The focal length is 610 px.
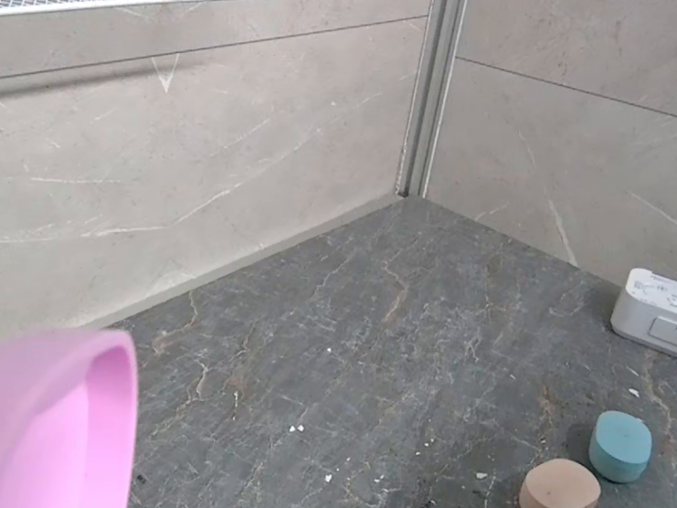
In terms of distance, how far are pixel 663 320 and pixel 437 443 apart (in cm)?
30.6

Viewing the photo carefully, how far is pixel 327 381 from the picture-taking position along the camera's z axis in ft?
1.819

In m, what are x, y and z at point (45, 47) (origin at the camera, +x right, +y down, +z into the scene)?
(-0.236, -0.154, 0.475)

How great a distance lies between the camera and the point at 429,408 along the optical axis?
1.790ft

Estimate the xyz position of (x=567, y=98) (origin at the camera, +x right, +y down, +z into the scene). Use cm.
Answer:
(28.5, -18.2, 83.9)

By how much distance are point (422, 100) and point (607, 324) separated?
0.400 m

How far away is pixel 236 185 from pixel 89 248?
0.191 metres

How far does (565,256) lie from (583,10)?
28.5 cm

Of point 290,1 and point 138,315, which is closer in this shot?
point 138,315

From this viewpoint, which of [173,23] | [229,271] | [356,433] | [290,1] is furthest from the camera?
[229,271]

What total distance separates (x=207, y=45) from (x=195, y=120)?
0.068 metres

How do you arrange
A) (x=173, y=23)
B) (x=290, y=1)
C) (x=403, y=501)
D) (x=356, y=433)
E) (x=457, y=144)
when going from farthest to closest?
1. (x=457, y=144)
2. (x=290, y=1)
3. (x=173, y=23)
4. (x=356, y=433)
5. (x=403, y=501)

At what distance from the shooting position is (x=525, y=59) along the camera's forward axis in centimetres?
86.0

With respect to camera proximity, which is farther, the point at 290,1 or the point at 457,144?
the point at 457,144

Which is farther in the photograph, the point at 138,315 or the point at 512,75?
the point at 512,75

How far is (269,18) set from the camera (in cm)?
65.4

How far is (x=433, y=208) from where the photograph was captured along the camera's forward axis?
2.987 feet

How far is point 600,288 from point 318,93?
0.402 m

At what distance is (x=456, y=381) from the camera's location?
1.918 ft

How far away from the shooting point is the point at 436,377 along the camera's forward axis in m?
0.583

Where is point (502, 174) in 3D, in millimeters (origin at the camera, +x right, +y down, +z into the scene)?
(226, -104, 921)

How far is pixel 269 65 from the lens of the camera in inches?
26.69

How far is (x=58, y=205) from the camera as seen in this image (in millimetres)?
529
